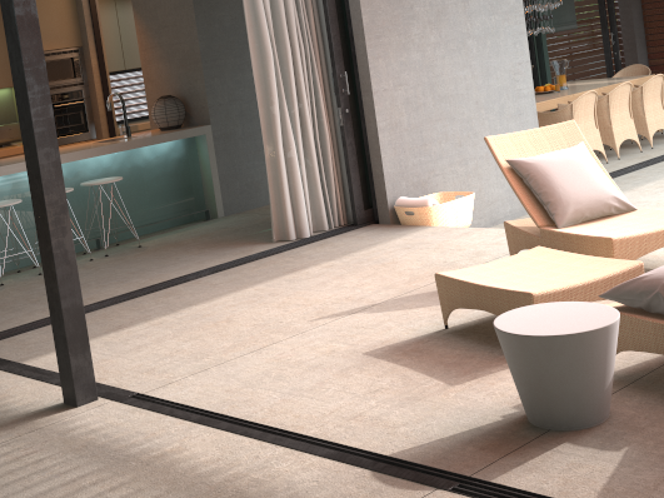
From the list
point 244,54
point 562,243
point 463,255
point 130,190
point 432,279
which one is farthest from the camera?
point 244,54

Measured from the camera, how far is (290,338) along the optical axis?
612cm

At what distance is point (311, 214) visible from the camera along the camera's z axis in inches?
360

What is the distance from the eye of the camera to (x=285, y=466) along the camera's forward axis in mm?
4283

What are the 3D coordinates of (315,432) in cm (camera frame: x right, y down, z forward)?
(-7, 74, 466)

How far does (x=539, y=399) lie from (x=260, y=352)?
6.45 feet

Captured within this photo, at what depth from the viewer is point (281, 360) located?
572 cm

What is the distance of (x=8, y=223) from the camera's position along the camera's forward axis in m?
8.98

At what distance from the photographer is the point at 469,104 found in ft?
32.2

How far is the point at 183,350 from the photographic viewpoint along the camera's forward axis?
6.15 metres

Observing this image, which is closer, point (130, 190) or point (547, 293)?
point (547, 293)

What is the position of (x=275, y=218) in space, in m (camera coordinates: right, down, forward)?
(-0.45, -0.25, 8.93)

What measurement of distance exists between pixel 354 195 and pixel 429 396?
14.3 feet

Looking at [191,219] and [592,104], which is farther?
[592,104]

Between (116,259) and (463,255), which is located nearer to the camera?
(463,255)

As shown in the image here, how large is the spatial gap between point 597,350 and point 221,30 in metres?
7.09

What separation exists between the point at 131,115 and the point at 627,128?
584 cm

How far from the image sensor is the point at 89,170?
9784 mm

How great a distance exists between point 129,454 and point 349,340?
1.65 m

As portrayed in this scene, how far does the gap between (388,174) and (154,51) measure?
10.4 feet

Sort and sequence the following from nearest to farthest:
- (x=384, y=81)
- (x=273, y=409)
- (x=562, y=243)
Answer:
(x=273, y=409)
(x=562, y=243)
(x=384, y=81)

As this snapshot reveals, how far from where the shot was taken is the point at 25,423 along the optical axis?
17.0 feet

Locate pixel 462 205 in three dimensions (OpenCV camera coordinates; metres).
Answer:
(1.05, -0.36, 9.10)
